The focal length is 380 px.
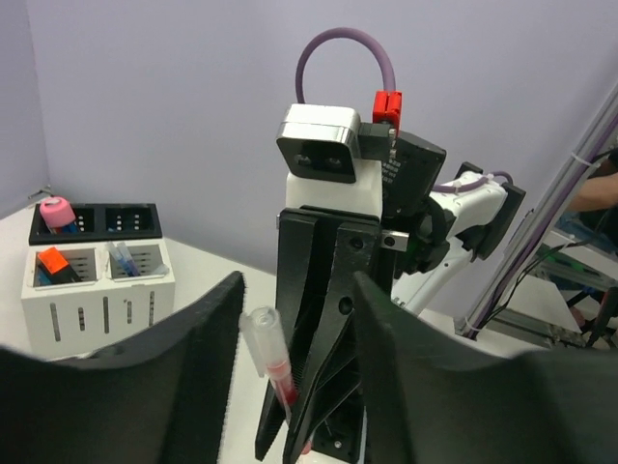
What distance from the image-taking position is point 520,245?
700 mm

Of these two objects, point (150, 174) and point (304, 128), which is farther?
point (150, 174)

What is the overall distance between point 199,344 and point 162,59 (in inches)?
29.91

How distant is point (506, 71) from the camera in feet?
1.937

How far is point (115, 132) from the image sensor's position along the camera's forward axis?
2.637ft

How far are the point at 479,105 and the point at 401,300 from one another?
0.357 meters

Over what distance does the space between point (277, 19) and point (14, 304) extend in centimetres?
63.8

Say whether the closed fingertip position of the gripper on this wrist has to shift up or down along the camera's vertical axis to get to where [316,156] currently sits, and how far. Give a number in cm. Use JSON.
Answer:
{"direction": "up", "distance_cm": 6.6}

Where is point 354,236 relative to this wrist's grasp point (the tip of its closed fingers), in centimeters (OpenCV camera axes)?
(2.9, -2.4, 5.3)

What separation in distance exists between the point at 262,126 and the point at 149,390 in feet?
2.322

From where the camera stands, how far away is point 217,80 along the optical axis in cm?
70.1

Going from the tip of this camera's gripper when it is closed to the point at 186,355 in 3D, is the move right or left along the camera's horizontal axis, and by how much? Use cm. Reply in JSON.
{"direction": "left", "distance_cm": 1.9}

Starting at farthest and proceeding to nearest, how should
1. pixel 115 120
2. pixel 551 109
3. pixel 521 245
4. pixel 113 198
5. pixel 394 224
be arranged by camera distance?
1. pixel 113 198
2. pixel 115 120
3. pixel 521 245
4. pixel 551 109
5. pixel 394 224

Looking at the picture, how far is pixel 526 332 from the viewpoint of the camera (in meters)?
0.887

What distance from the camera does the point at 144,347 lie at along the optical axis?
3.08 inches

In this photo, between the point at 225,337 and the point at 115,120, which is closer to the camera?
the point at 225,337

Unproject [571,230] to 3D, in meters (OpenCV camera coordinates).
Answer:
(0.480, -0.008, 0.698)

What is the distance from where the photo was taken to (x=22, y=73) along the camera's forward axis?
747 mm

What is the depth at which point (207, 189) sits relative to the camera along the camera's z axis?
0.820m

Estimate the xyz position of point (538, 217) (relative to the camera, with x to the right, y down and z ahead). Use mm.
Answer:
(401, -30, 670)

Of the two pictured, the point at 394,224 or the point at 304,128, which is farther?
the point at 394,224

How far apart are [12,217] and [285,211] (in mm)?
821

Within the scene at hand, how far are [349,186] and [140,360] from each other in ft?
0.547

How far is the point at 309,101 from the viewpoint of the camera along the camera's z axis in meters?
0.683

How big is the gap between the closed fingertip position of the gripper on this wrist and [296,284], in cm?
6.0

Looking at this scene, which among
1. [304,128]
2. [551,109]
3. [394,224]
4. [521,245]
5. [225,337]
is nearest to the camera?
[225,337]

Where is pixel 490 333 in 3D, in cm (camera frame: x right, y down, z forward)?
(39.7, 22.2, 84.7)
